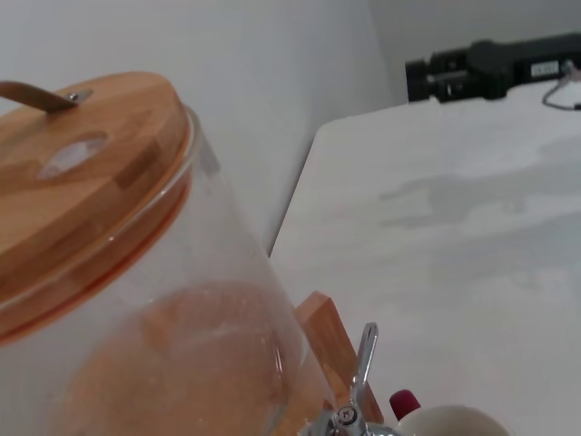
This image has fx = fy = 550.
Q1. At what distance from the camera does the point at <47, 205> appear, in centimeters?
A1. 16.8 cm

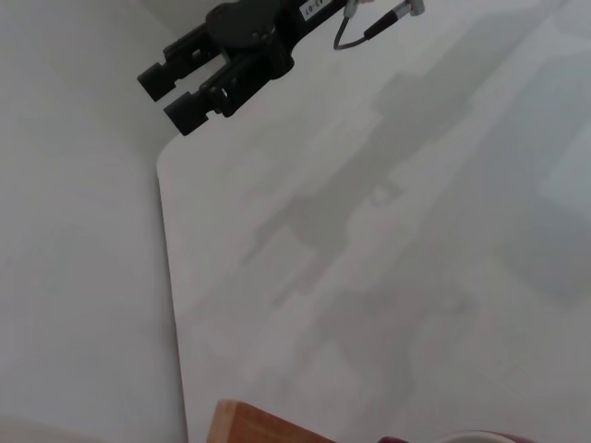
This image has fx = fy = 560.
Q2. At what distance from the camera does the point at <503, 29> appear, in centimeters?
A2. 42.0 cm

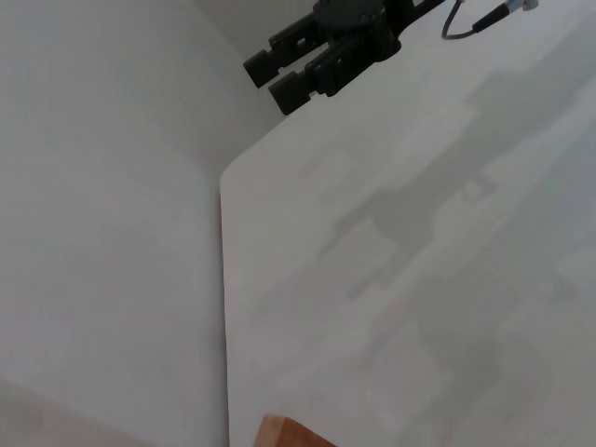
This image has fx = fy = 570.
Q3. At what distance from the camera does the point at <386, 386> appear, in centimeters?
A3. 37.2 cm

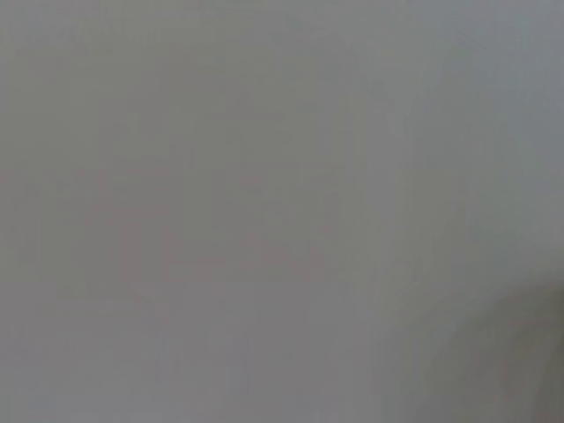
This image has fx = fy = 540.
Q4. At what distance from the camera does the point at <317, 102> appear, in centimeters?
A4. 49.7 cm

